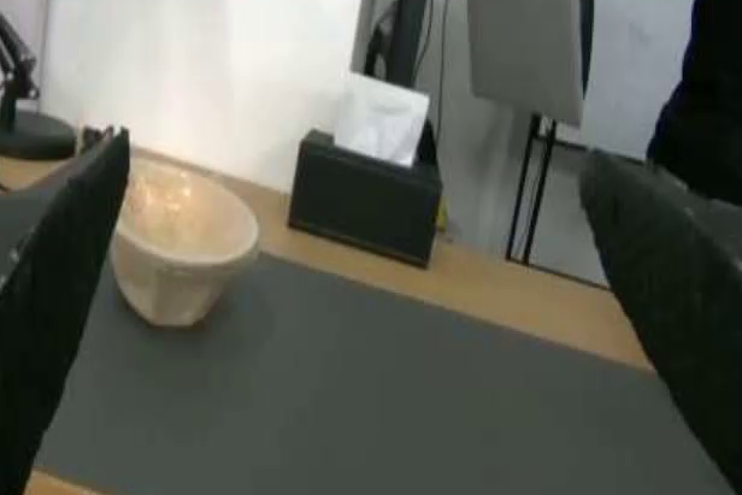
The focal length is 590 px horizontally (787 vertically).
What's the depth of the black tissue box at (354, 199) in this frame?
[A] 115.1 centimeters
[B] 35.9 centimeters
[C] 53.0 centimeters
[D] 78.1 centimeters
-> [D] 78.1 centimeters
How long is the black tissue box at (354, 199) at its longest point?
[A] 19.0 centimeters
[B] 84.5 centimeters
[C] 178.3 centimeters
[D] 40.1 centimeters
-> [A] 19.0 centimeters
